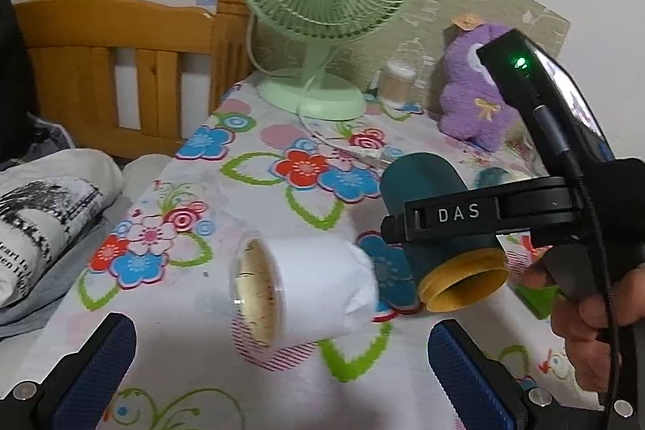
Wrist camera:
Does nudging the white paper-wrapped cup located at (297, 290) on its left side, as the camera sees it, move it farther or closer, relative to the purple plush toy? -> closer
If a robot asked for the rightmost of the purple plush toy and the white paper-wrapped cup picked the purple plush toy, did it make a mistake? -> no
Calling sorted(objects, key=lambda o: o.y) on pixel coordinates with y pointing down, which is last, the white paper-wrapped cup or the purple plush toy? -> the white paper-wrapped cup
